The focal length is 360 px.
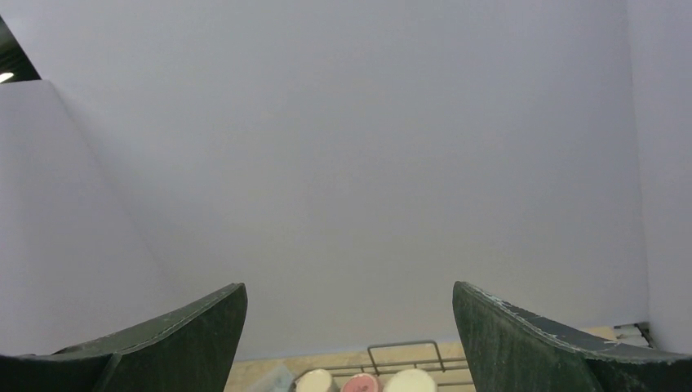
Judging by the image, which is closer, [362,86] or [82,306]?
[362,86]

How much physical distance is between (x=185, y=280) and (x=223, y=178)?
37.8 centimetres

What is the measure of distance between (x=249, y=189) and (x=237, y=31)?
0.347 m

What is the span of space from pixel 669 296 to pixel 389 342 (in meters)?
0.606

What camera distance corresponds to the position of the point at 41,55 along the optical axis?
2.746 feet

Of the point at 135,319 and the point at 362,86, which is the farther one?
the point at 135,319

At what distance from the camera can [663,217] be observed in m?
0.600

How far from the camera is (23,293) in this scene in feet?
2.405

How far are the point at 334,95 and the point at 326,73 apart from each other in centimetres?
4.5

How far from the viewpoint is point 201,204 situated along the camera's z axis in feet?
2.969

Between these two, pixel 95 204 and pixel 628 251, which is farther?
pixel 95 204

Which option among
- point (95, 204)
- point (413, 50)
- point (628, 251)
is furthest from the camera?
point (95, 204)

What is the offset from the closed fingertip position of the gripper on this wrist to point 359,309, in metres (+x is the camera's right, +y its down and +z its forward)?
(0.021, 0.247, 0.778)

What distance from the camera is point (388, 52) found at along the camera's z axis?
0.663 m

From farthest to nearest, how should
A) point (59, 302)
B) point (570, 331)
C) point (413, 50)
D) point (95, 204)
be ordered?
point (95, 204)
point (59, 302)
point (413, 50)
point (570, 331)

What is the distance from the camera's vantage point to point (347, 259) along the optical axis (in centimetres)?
87.1

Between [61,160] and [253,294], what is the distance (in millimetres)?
580

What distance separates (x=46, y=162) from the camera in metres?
0.822

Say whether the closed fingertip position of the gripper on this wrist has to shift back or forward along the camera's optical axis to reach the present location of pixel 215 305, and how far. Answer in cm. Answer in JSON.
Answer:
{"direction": "back", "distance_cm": 3.5}

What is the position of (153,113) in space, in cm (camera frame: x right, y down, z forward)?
(-47.2, -20.5, 83.1)

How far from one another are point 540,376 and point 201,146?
873 millimetres

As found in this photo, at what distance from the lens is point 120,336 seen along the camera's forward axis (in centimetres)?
8.3

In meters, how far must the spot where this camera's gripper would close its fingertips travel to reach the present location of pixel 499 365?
0.065

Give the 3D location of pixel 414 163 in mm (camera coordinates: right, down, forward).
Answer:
(129, -76, 738)

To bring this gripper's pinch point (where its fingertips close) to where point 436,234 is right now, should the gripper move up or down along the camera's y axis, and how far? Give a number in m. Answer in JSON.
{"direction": "down", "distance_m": 0.040}

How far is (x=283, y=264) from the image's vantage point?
0.923 meters

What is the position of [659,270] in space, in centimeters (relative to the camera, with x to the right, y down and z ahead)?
(57.6, 13.1, 65.4)
